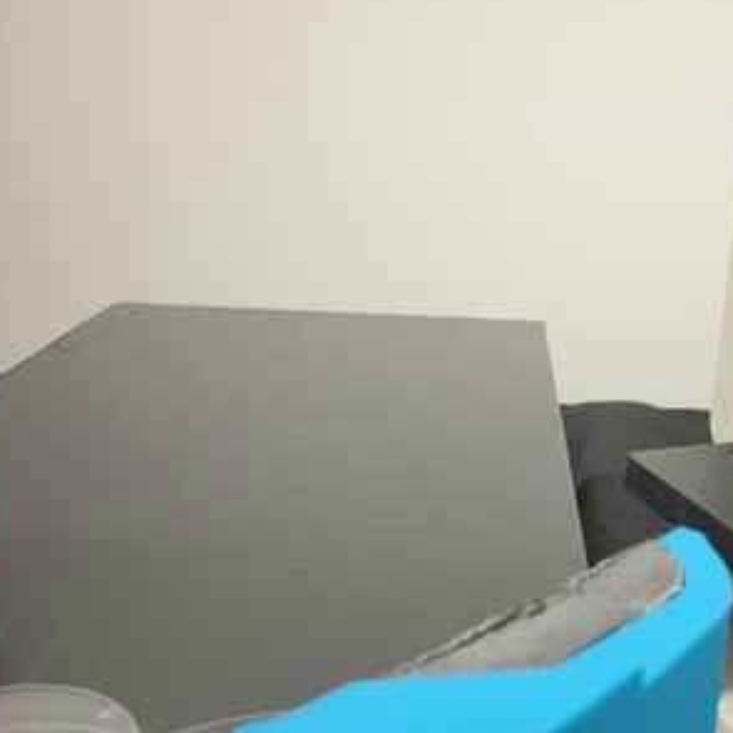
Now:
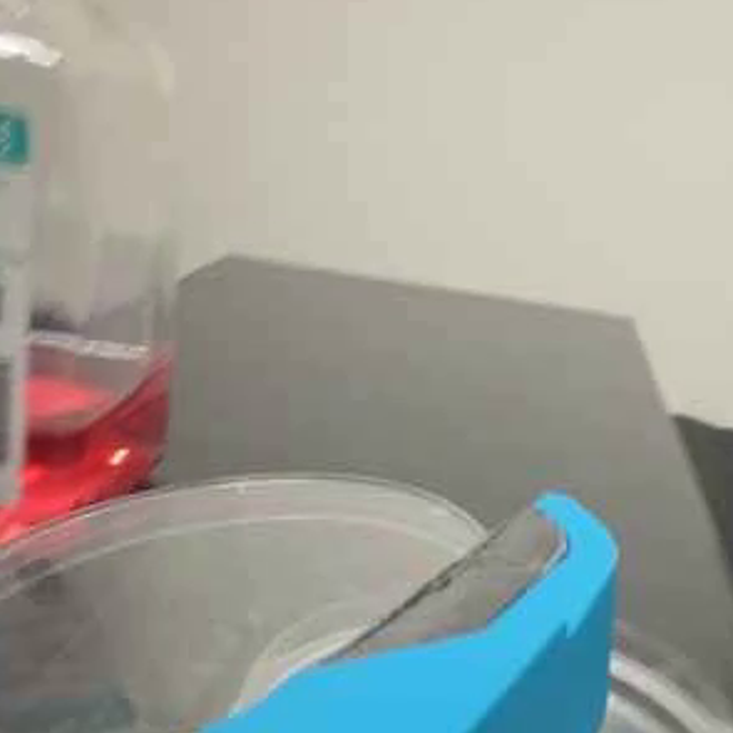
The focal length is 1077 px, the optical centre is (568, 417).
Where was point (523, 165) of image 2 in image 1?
[438, 163]
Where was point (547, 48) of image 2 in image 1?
[449, 41]
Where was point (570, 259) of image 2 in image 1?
[498, 254]
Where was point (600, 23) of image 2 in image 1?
[499, 10]
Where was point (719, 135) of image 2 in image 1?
[634, 112]
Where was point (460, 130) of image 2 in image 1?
[370, 135]
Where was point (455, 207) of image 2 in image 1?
[375, 214]
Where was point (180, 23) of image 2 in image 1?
[67, 55]
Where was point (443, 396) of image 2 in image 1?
[320, 444]
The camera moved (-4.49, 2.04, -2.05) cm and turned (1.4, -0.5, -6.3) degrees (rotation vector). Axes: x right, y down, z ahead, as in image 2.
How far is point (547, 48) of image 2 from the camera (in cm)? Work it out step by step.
In image 1: (449, 41)
Lens distortion: small
Corrected for the turn = (449, 41) rotated by (-1.4, 0.5, 6.3) degrees = (500, 60)
Parallax in x = 500 - 547 = -47 px
Pixels from centre = 500 - 568 = -68 px
Depth = (focal length * move right - pixels from centre * move ahead) / parallax = (1077 * (-4.49) - (-68) * (-2.05)) / (-47) = (-4835.73 - 139.4) / (-47) = -4975.13 / (-47) = 105.9 cm
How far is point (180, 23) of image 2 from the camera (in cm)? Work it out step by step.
In image 1: (67, 55)
Lens distortion: too large to triangulate
Estimated depth ~ 106.4 cm
